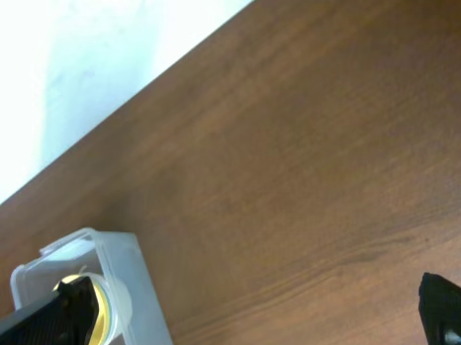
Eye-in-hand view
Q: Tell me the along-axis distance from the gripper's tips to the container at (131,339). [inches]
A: ~8.3 in.
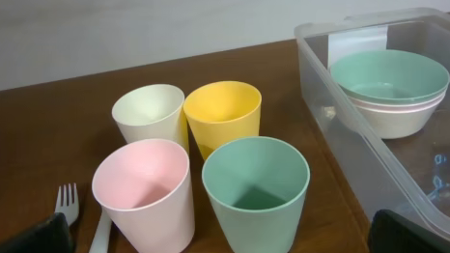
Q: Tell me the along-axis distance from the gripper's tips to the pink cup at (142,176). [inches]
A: ~6.3 in.
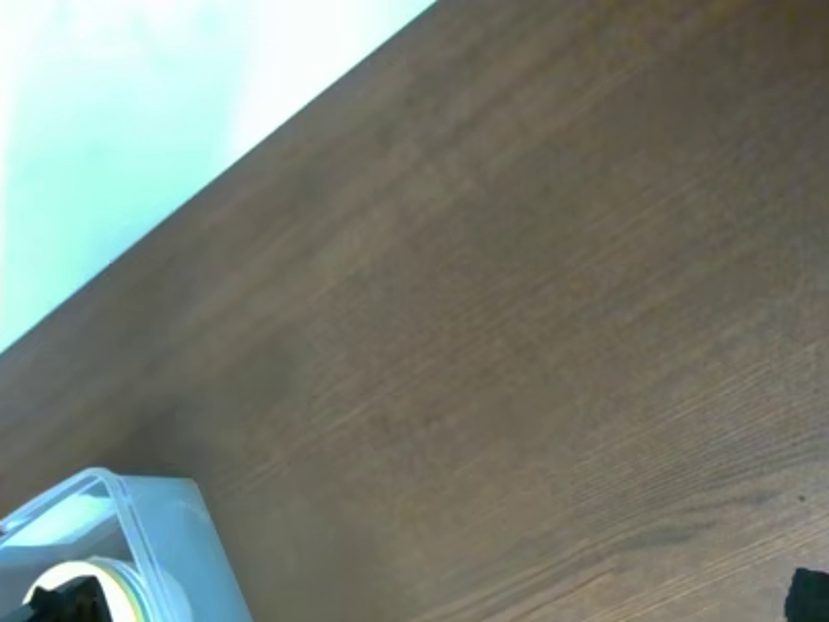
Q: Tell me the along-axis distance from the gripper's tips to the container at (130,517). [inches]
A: ~11.4 in.
